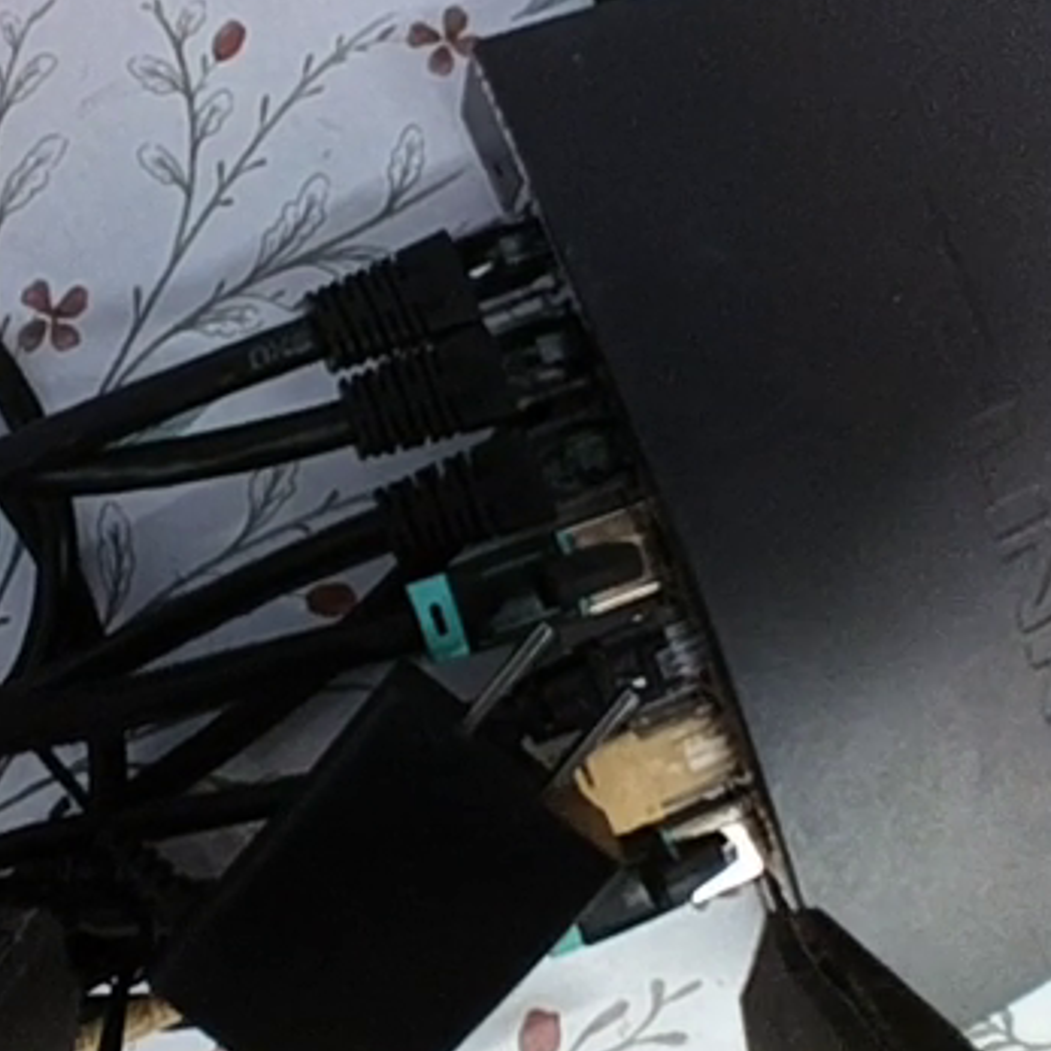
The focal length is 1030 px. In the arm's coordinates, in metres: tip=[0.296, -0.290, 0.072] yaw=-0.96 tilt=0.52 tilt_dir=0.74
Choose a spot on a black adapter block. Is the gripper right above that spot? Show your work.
Black adapter block: at (392, 907)
Where the gripper would land: (419, 922)
Offset right in the image: about -0.003 m
Offset up in the image: about 0.002 m
Image right, in the arm's axes = (cos(yaw), sin(yaw)) = (cos(-0.96), sin(-0.96)) = (0.574, -0.819)
Image up, in the arm's axes = (-sin(yaw), cos(yaw)) = (0.819, 0.574)
Move = offset right * image right + offset up * image up = -0.003 * (0.574, -0.819) + 0.002 * (0.819, 0.574) = (0.000, 0.004) m
Target = tip + move = (0.296, -0.290) + (0.000, 0.004) = (0.296, -0.286) m
Length of the move = sqrt(0.000^2 + 0.004^2) = 0.004 m
Lined up (within 0.02 m)? 0.004 < 0.02, so yes
